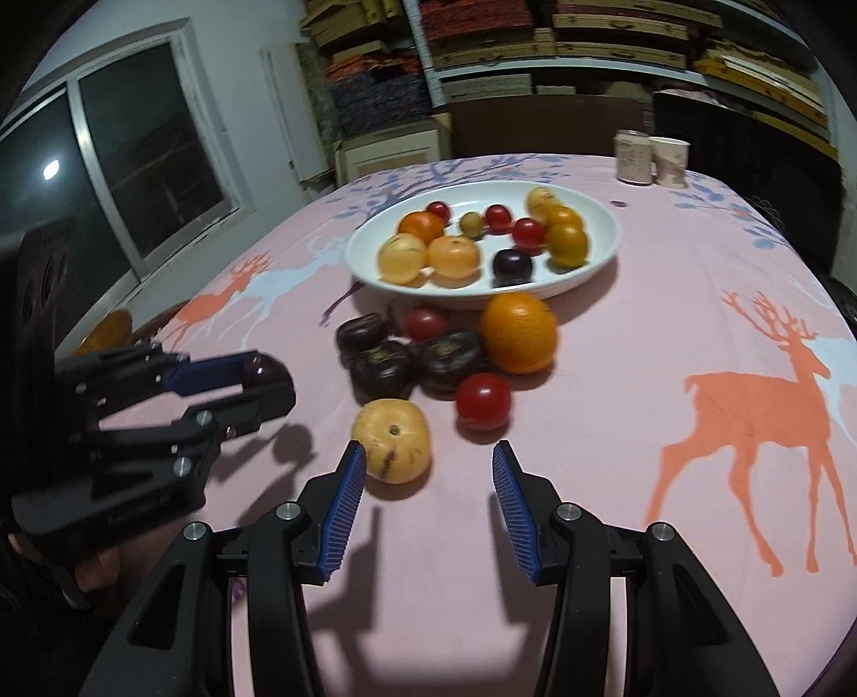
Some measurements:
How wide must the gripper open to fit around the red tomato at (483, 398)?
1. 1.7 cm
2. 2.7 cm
2.
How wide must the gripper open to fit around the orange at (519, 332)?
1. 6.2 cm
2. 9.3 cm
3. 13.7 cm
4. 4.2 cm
4.
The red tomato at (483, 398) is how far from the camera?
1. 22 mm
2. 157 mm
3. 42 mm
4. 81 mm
2.
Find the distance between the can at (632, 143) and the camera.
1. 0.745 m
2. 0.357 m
2.
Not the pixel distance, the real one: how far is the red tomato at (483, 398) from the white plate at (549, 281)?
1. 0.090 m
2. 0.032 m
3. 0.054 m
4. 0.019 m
1.
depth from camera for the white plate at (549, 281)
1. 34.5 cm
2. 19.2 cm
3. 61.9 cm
2.
